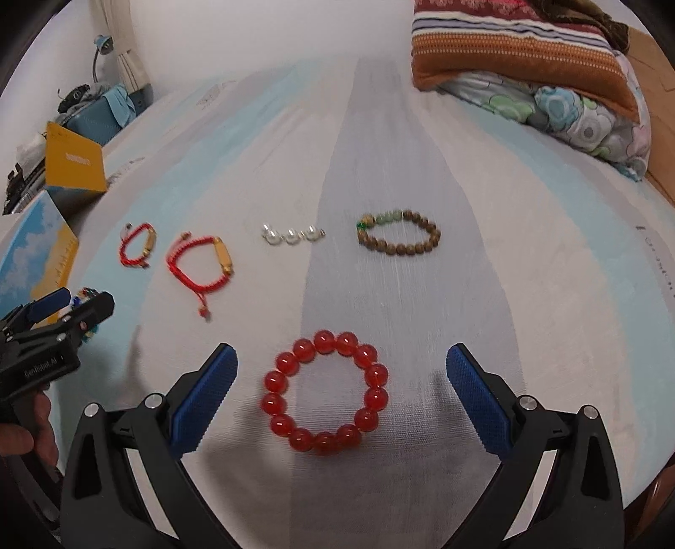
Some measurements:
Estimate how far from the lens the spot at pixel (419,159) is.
Roughly 300 mm.
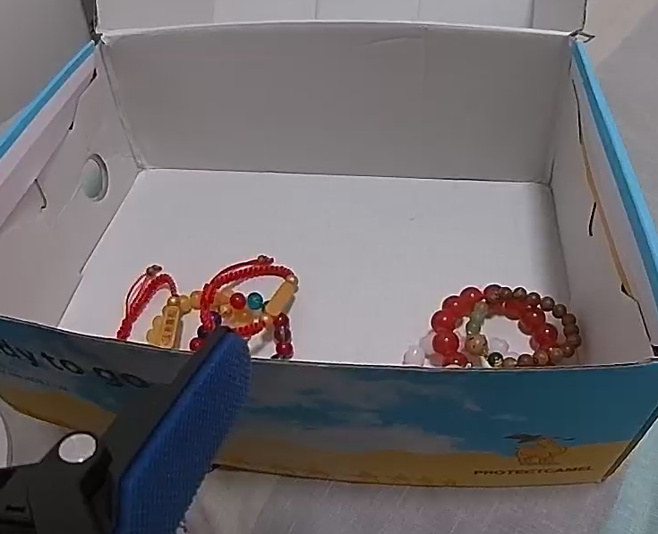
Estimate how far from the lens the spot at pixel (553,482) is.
Roughly 235 mm.
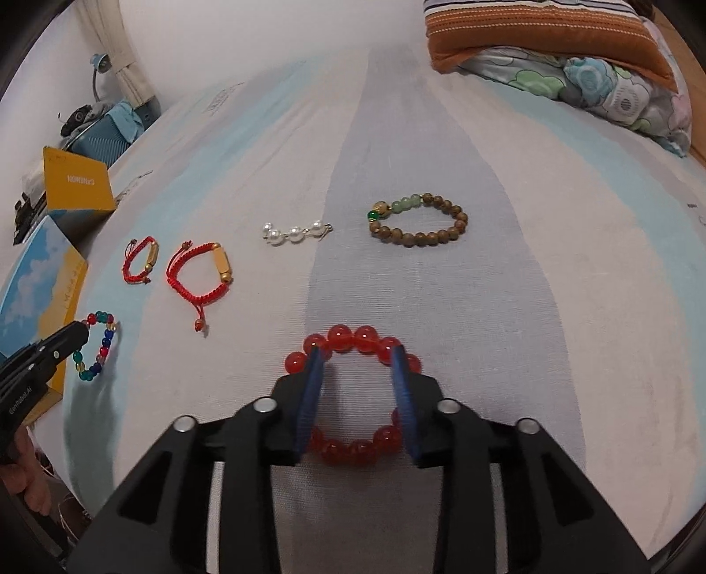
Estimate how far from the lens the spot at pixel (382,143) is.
Roughly 274 mm.
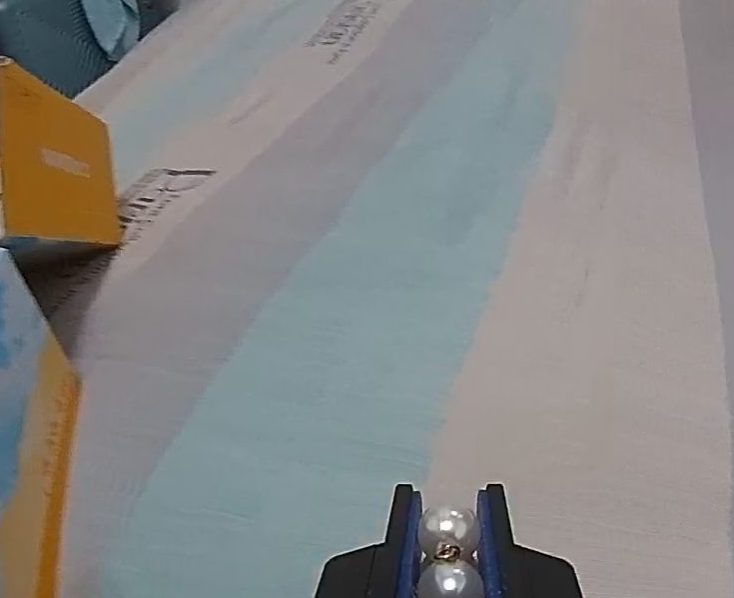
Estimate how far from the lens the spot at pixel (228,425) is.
Roughly 342 mm.
